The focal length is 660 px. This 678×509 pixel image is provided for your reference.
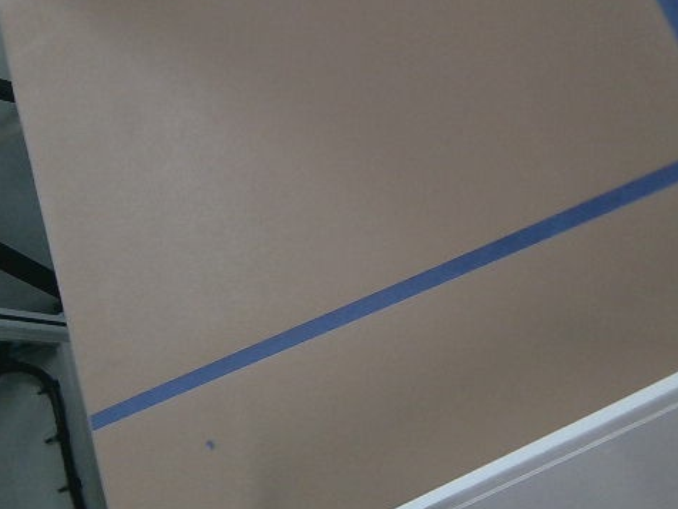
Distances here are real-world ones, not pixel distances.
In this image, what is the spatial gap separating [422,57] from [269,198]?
4.68 inches

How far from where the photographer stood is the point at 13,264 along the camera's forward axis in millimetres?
1272

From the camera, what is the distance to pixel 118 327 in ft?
1.366

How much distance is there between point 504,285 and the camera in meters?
0.338

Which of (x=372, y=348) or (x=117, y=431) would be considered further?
(x=117, y=431)

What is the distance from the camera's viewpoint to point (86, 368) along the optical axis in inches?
16.47

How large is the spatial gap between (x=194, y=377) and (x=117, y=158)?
15.5cm

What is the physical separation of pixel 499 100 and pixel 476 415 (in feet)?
0.549

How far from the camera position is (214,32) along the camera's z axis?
1.419ft

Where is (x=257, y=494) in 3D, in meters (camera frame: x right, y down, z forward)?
(-0.046, 0.133, 0.364)

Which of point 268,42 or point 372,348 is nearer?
point 372,348

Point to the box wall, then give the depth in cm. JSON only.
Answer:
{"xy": [517, 476], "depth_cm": 31.8}

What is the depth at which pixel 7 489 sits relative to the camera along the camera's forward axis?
1.254 meters

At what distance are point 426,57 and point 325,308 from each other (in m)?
0.152

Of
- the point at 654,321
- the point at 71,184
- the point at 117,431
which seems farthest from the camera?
the point at 71,184

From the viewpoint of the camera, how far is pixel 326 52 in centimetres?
40.1

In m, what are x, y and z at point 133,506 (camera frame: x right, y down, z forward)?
(-0.121, 0.149, 0.388)

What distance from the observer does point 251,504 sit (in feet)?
1.196
